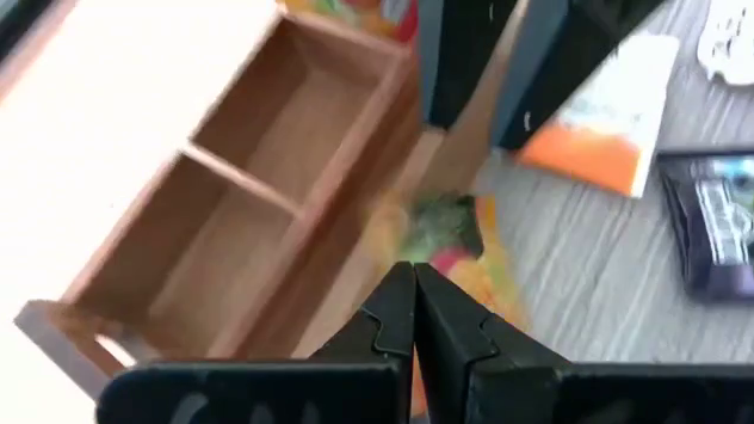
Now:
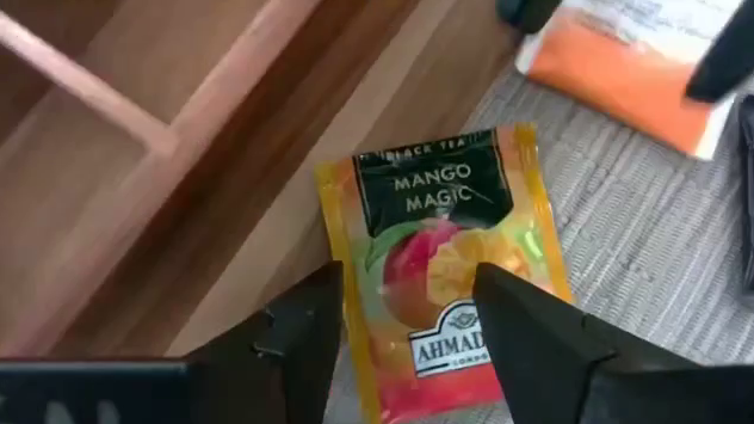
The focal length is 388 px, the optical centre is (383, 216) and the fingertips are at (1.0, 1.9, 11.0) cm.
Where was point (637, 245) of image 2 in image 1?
[601, 266]
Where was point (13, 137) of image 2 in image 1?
[206, 222]
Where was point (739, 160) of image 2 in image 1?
[666, 199]
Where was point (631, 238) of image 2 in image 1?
[595, 261]
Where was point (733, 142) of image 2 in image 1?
[659, 187]
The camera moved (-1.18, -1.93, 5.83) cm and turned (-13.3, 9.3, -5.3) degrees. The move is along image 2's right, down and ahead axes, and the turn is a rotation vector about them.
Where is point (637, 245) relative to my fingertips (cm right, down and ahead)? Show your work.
Same point in image 1: (601, 266)
Lens distortion: small
Corrected for the turn = (601, 266) rotated by (13.3, -9.3, 5.3) degrees = (522, 191)
Shift in x = 522 - 637 = -115 px
Pixels from centre = 522 - 383 = 139 px
Depth = (focal length · move right - pixels from centre · move ahead) / shift = (388 · (-1.18) - 139 · 5.83) / (-115) = (-457.84 - 810.37) / (-115) = -1268.21 / (-115) = 11.0 cm
Right of the camera = (x - centre x) · depth / focal length = (637 - 383) · 11.0 / 388 = 7.2 cm
Down from the camera = (y - centre y) · depth / focal length = (245 - 216) · 11.0 / 388 = 0.8 cm
Offset = (right, down, depth) - fingertips = (7.2, 0.8, 11.0) - (1.0, 1.9, 11.0) = (6.2, -1.1, 0.0) cm
Between the fingers? no
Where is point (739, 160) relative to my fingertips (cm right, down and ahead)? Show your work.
Same point in image 1: (666, 199)
Lens distortion: small
Corrected for the turn = (666, 199) rotated by (13.3, -9.3, 5.3) degrees = (590, 135)
Shift in x = 590 - 739 = -149 px
Pixels from centre = 590 - 383 = 207 px
Depth = (focal length · move right - pixels from centre · move ahead) / shift = (388 · (-1.18) - 207 · 5.83) / (-149) = (-457.84 - 1206.81) / (-149) = -1664.65 / (-149) = 11.2 cm
Right of the camera = (x - centre x) · depth / focal length = (739 - 383) · 11.2 / 388 = 10.3 cm
Down from the camera = (y - centre y) · depth / focal length = (160 - 216) · 11.2 / 388 = -1.6 cm
Offset = (right, down, depth) - fingertips = (10.3, -1.6, 11.2) - (1.0, 1.9, 11.0) = (9.3, -3.5, 0.2) cm
Between the fingers? no
